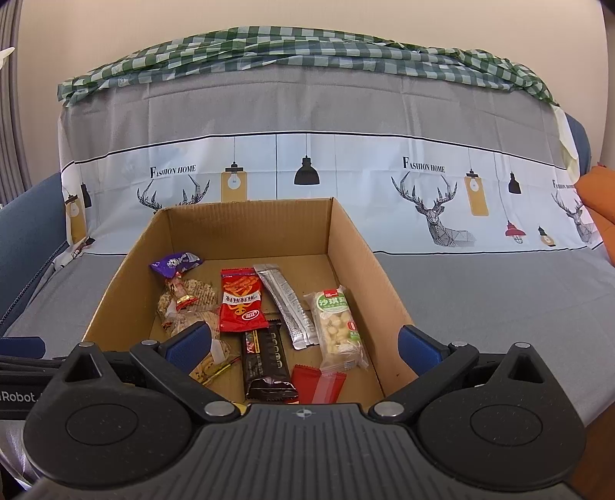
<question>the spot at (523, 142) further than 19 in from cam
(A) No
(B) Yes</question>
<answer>B</answer>
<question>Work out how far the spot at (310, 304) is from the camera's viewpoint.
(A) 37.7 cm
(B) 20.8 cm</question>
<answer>A</answer>
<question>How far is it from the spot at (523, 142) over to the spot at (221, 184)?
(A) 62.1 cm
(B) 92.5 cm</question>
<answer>B</answer>
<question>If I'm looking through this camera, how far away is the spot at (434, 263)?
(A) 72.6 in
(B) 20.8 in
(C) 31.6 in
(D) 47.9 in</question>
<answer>B</answer>
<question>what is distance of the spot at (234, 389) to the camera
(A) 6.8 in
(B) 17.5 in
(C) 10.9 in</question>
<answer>C</answer>
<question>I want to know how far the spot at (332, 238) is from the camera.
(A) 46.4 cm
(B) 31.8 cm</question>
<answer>A</answer>
